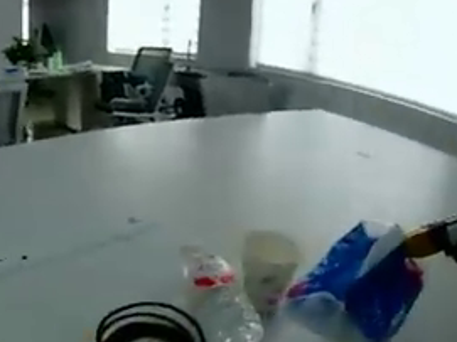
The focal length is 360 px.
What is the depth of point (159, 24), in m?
3.688
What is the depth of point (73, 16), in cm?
507.1
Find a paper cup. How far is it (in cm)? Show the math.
Pixel: (270, 253)
Endpoints: (243, 273), (294, 273)
Size in pixels = 294 - 243 = 51 px
Physical size ≈ 6.1 cm
Distance = focal length × physical size / size in pixels = 360 × 6.1 / 51 = 43.1 cm
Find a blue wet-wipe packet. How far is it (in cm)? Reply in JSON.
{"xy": [356, 297], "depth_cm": 25.9}
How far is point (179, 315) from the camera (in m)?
0.397
